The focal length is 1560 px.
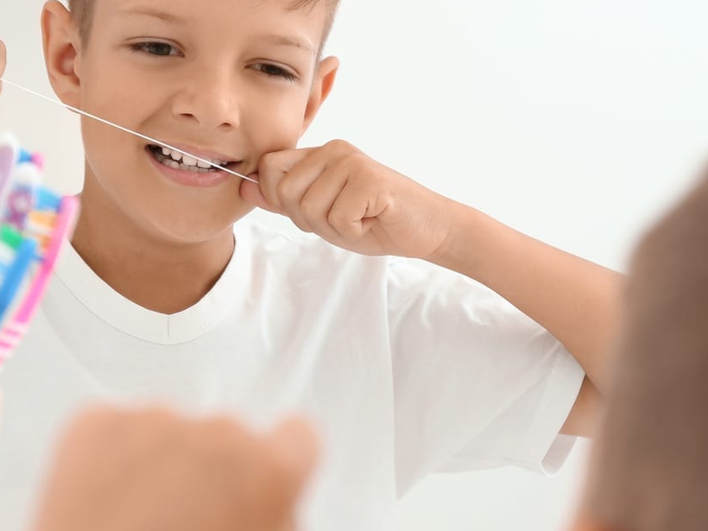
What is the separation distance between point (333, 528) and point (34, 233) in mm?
232

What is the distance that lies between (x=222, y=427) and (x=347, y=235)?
15.8 inches

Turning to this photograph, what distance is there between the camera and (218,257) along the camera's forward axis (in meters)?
0.78

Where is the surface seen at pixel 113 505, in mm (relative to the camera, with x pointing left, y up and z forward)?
(58, -58, 373)

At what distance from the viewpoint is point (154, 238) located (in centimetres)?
77

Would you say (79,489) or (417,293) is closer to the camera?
(79,489)

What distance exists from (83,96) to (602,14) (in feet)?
0.91

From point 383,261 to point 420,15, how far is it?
13 cm

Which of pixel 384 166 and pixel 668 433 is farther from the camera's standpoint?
pixel 384 166

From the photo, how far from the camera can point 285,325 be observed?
790mm

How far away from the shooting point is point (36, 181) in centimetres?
66

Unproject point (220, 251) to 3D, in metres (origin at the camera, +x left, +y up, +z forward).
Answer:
(0.07, 0.01, 0.79)

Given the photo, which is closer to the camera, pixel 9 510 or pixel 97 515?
pixel 97 515

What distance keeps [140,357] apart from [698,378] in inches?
17.4

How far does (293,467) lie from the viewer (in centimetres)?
38

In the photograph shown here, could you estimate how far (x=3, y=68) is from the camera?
72 centimetres

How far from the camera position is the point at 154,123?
2.47 feet

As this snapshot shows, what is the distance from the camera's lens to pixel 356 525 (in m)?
0.78

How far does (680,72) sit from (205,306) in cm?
28

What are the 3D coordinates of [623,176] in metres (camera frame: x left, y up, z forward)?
(-0.14, 0.05, 0.82)

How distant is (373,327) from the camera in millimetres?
808
